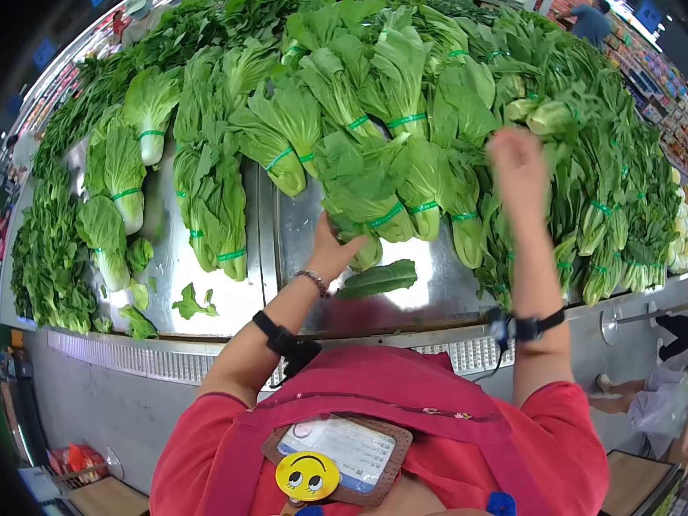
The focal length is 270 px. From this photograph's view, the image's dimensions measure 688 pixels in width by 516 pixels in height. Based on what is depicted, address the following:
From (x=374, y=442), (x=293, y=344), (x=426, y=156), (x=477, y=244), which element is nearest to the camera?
(x=374, y=442)

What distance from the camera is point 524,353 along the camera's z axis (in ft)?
0.95

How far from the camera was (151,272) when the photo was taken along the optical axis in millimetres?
564

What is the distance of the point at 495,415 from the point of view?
0.18 metres

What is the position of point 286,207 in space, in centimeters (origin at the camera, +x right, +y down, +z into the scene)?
(-12.3, -10.7, 55.2)

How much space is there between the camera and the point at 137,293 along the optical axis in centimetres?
56.0

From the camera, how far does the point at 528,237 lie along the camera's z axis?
0.26 m

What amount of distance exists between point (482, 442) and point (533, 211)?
0.845ft

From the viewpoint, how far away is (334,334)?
21.16 inches

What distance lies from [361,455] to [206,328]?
1.692 ft

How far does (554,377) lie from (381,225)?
36.5 centimetres

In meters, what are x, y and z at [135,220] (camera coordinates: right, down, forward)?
(-0.537, -0.104, 0.518)

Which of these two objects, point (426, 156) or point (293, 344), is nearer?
point (293, 344)

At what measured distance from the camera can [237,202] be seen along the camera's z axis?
1.481 feet

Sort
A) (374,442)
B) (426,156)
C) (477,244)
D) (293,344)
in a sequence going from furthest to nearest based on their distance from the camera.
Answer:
1. (477,244)
2. (426,156)
3. (293,344)
4. (374,442)

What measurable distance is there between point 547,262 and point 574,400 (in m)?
0.17

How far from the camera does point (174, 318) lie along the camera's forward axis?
21.97 inches

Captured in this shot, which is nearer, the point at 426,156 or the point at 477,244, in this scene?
the point at 426,156

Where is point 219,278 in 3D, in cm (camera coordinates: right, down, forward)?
(-27.8, 4.1, 54.3)

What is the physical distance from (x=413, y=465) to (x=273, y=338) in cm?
25.6

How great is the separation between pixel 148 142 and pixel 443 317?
844 mm

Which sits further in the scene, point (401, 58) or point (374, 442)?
point (401, 58)

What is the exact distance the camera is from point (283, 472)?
0.435 ft
